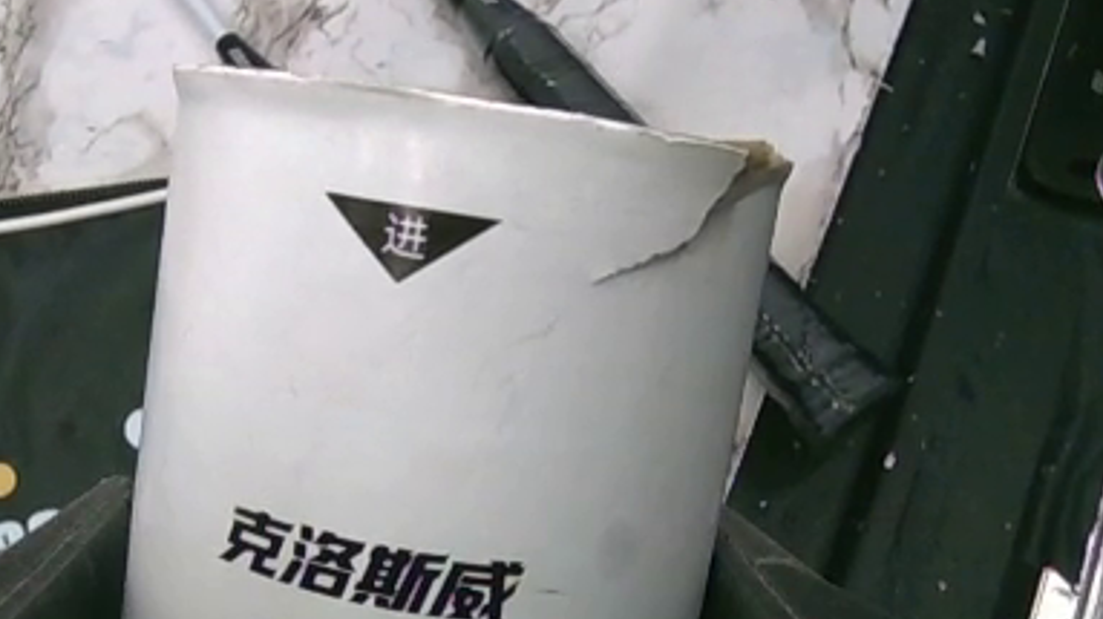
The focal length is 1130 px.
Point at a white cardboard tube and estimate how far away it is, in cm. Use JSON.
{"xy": [450, 321], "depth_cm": 8.8}
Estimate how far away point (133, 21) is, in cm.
39.9
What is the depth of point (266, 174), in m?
0.091
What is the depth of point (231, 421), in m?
0.095
